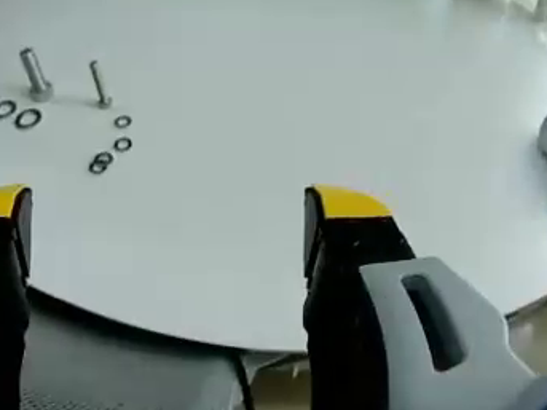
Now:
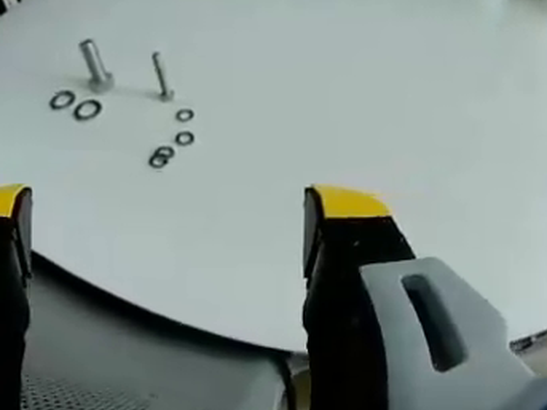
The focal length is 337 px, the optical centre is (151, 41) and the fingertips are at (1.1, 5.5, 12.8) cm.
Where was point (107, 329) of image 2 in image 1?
[58, 334]
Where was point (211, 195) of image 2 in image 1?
[151, 199]
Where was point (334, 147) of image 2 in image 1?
[276, 150]
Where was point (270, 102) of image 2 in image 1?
[208, 108]
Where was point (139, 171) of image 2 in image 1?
[79, 178]
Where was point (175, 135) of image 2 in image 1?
[114, 142]
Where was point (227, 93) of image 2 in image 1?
[164, 99]
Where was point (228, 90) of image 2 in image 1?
[166, 96]
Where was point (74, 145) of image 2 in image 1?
[16, 154]
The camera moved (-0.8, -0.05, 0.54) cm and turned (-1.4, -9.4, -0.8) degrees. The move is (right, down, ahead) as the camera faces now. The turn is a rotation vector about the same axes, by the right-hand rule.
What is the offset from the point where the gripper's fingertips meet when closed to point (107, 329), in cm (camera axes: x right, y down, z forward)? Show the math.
In image 1: (58, 334)
Lens distortion: too large to triangulate
Estimated depth: about 18.1 cm
Right of the camera: about -3.3 cm
Down from the camera: about 21.5 cm
From the fingertips = (right, down, depth) - fingertips = (-3.3, 21.5, 18.1) - (1.1, 5.5, 12.8) = (-4.4, 16.0, 5.3) cm
Between the fingers? no
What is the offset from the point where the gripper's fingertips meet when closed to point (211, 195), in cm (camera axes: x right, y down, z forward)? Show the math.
In image 1: (151, 199)
Lens distortion: too large to triangulate
Estimated depth: about 26.7 cm
Right of the camera: about 5.1 cm
Down from the camera: about 13.3 cm
From the fingertips = (right, down, depth) - fingertips = (5.1, 13.3, 26.7) - (1.1, 5.5, 12.8) = (4.0, 7.8, 13.9) cm
Between the fingers? no
